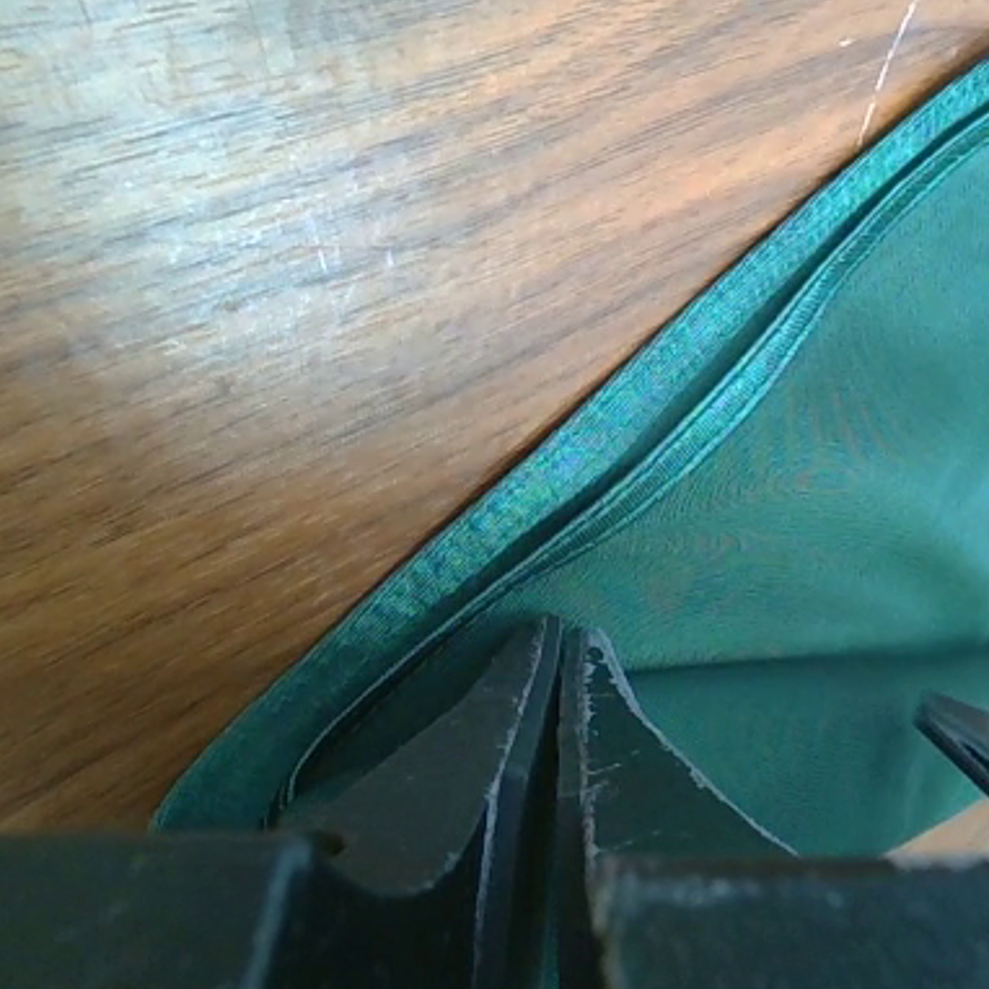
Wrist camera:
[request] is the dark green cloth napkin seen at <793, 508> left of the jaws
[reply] No.
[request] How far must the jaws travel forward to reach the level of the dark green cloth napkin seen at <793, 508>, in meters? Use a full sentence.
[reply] The forward offset of the dark green cloth napkin seen at <793, 508> from the gripper's fingertips along the gripper's pointing direction is 0.040m.
